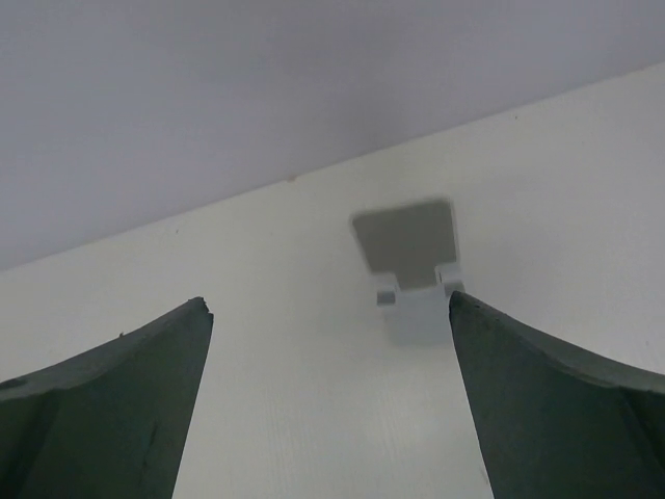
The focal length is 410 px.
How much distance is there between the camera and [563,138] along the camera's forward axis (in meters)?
0.336

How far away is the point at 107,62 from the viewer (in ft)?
0.733

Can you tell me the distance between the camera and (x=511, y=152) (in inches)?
13.62

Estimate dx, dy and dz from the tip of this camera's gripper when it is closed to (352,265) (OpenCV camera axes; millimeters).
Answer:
(19, -8, 220)

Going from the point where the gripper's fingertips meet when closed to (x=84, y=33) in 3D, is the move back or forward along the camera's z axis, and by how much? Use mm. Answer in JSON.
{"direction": "forward", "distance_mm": 55}

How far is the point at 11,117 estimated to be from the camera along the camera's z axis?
0.249 m

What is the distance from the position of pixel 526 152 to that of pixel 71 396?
361mm

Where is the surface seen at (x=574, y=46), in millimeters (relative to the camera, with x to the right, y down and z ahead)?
(171, -149, 286)

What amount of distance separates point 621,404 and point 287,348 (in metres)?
0.331

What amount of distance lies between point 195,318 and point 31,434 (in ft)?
0.236

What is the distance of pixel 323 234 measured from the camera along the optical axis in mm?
383

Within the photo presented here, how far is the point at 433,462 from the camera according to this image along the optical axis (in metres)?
0.322

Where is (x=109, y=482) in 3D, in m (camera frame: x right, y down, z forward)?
(-0.046, 0.047, 0.083)

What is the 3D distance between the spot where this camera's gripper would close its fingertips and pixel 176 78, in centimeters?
18.3

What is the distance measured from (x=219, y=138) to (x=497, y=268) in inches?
9.70

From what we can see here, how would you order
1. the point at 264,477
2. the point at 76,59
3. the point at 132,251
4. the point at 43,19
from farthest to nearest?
1. the point at 132,251
2. the point at 264,477
3. the point at 76,59
4. the point at 43,19

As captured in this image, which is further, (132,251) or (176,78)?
(132,251)

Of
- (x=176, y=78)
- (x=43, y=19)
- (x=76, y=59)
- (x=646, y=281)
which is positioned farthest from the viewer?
(x=646, y=281)

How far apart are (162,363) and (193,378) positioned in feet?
0.086

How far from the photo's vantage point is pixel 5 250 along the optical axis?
0.441m

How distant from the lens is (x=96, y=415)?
7.8cm

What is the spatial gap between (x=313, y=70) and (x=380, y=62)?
45 millimetres

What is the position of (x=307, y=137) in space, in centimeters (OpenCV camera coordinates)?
(-2.2, -9.8, 33.9)

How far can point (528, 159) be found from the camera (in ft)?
1.119

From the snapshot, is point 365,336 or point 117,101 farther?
point 365,336

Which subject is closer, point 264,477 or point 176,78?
point 176,78

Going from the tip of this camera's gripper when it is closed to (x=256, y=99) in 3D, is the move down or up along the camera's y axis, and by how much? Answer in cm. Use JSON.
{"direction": "up", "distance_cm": 12.5}
